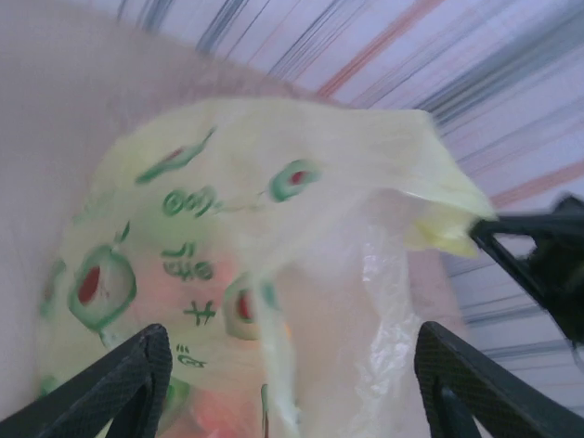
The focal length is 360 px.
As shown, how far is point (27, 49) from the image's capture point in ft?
1.189

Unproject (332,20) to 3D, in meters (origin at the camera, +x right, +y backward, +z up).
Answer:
(0.062, -0.548, 0.303)

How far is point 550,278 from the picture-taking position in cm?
24.4

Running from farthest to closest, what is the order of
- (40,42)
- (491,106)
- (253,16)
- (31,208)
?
(491,106), (253,16), (40,42), (31,208)

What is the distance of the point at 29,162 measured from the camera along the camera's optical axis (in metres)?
0.324

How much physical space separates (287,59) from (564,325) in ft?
1.727

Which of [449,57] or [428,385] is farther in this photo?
[449,57]

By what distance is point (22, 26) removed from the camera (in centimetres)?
36.9

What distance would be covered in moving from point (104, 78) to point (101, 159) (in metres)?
0.109

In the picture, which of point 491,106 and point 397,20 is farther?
point 491,106

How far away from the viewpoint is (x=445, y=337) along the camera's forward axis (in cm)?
8.2

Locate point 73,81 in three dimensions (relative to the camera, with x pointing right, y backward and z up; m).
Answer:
(-0.236, -0.383, 0.149)

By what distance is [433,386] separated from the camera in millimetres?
86

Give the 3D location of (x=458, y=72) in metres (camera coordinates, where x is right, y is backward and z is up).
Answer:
(0.353, -0.762, 0.310)

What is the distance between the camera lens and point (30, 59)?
1.182 ft

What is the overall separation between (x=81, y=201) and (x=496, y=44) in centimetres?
77.4

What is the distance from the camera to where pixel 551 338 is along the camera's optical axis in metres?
0.697

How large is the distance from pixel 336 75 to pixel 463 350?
2.183ft

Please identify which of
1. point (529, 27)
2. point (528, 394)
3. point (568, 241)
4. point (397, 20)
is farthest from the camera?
point (529, 27)

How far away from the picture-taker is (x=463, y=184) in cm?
24.5

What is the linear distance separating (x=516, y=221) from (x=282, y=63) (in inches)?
18.77

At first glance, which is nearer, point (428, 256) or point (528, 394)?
point (528, 394)

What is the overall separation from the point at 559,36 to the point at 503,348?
62.4cm
